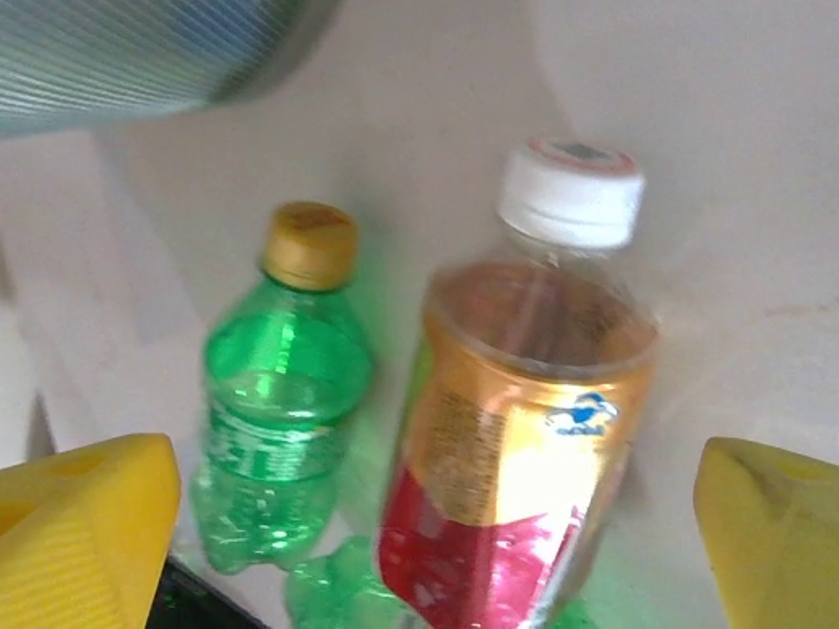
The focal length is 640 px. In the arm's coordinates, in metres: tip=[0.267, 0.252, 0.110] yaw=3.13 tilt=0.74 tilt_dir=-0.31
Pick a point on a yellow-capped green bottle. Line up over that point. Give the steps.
Yellow-capped green bottle: pixel (289, 365)
Where the gripper would land: (633, 330)
Error right in the image ≈ -0.111 m
Error up in the image ≈ -0.039 m
Image right, in the arm's axes = (cos(yaw), sin(yaw)) = (cos(3.13), sin(3.13)) = (-1.000, 0.012)
Image up, in the arm's axes = (-sin(yaw), cos(yaw)) = (-0.012, -1.000)
Move = error right · image right + error up · image up = -0.111 · (-1.000, 0.012) + (-0.039) · (-0.012, -1.000) = (0.111, 0.038) m
New position = tip + move = (0.267, 0.252) + (0.111, 0.038) = (0.378, 0.290) m
Distance to move = √(0.111² + 0.038²) = 0.117 m
Lined up before moving (within 0.02 m)? 0.117 ≥ 0.02, so no
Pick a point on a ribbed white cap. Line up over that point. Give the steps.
Ribbed white cap: pixel (570, 192)
Where the gripper would land: (633, 330)
Error right in the image ≈ -0.011 m
Error up in the image ≈ 0.031 m
Image right, in the arm's axes = (cos(yaw), sin(yaw)) = (cos(3.13), sin(3.13)) = (-1.000, 0.012)
Image up, in the arm's axes = (-sin(yaw), cos(yaw)) = (-0.012, -1.000)
Move = error right · image right + error up · image up = -0.011 · (-1.000, 0.012) + 0.031 · (-0.012, -1.000) = (0.011, -0.031) m
New position = tip + move = (0.267, 0.252) + (0.011, -0.031) = (0.278, 0.221) m
Distance to move = √(0.011² + (-0.031)²) = 0.033 m
Lined up before moving (within 0.02 m)? 0.033 ≥ 0.02, so no
